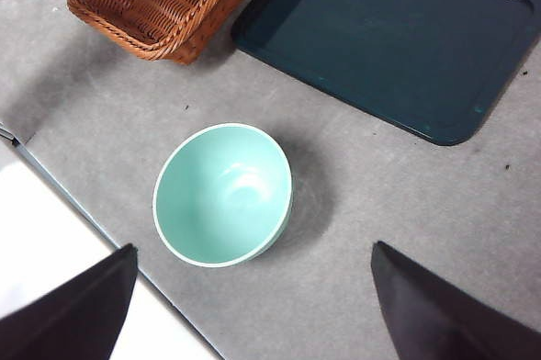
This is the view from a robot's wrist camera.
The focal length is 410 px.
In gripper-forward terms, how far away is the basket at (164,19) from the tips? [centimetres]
41.5cm ahead.
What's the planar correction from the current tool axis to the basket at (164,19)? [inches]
The alignment correction needed for the basket at (164,19) in the gripper frame is 4.2in to the left and 1.8in up.
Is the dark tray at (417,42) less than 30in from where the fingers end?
Yes.
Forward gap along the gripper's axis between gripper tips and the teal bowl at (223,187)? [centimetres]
Approx. 24.9cm.
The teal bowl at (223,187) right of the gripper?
No.
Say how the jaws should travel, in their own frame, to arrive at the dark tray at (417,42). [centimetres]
The fingertips will meet the dark tray at (417,42) after a gripper-frame move of 14.8cm to the right, 3.2cm up and 28.6cm forward.
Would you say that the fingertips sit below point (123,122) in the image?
Yes.
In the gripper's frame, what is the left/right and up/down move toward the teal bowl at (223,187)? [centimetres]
The gripper should go 2.9cm to the left and 9.6cm down.
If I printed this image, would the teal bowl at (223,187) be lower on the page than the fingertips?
No.
